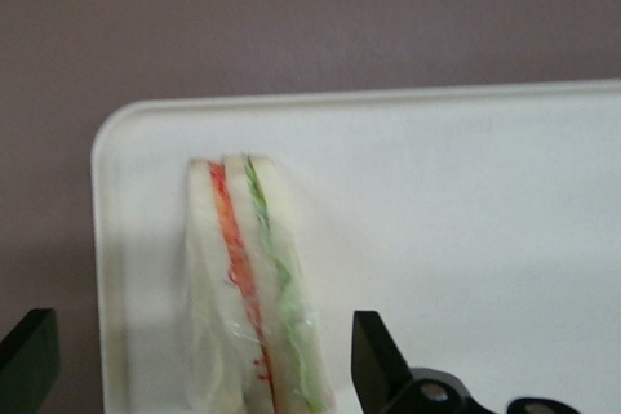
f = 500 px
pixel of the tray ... (475, 230)
